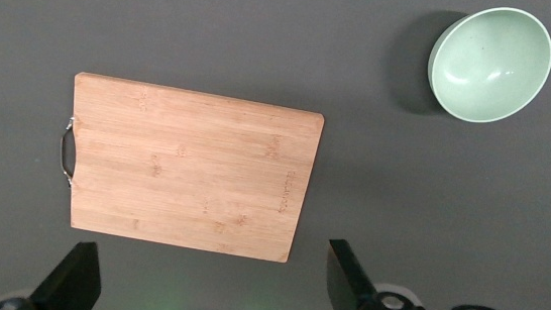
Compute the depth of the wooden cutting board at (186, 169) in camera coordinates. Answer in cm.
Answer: Around 54.8 cm.
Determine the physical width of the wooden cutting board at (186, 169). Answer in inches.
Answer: Around 12.9 in.
